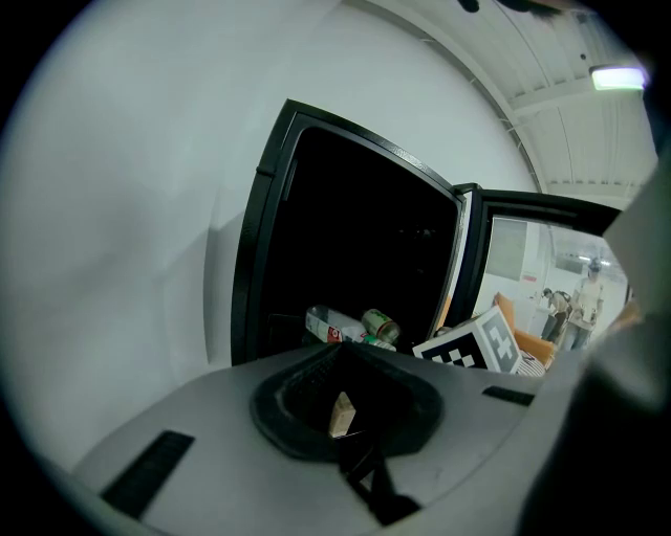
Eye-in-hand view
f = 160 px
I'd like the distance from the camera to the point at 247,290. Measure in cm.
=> I'd say 17.0 cm.
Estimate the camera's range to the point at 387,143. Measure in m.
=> Roughly 0.197 m.
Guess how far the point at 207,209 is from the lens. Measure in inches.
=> Looks like 14.0 in.
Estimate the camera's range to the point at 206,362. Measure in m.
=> The point at 206,362 sits about 0.398 m away.
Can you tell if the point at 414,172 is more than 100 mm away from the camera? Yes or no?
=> yes
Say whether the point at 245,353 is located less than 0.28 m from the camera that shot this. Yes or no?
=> yes
